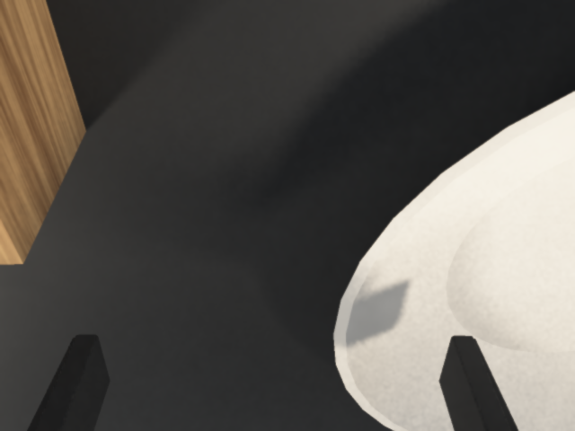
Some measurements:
Please say distance from gripper finger tip until point <224, 49>. (in centimetres) Reply in plain English.
Approximately 7.4 cm.
Is it a move to the right to line the TCP up with point <146, 45>?
No.
Is point <269, 389> beyond where the jaws end up after a 2 cm advance along their pointing direction?
Yes.
Give me the side offset to point <269, 389>, measured from the fingertips. (in centimetres) Reply in plain English.
Roughly 0.3 cm to the left for point <269, 389>.
How far is point <146, 45> beyond where the jaws currently end, along the gripper axis, in centimetres? Reply in plain English.
Roughly 1.7 cm ahead of the tips.
